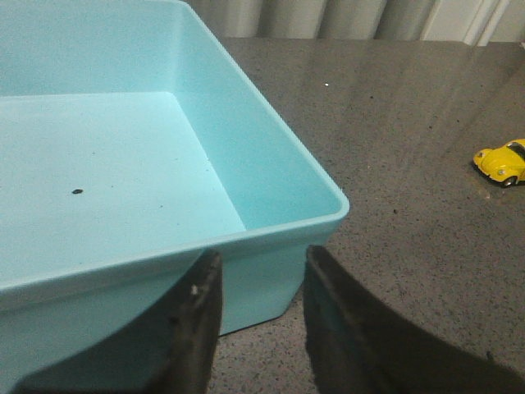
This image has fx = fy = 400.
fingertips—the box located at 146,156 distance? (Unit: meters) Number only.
0.274
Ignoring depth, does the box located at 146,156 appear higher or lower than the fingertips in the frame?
higher
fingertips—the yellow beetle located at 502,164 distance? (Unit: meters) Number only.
0.436
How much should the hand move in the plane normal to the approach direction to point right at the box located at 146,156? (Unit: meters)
0.101 left and 0.035 down
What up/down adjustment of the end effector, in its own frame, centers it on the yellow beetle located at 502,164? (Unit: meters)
0.071 down
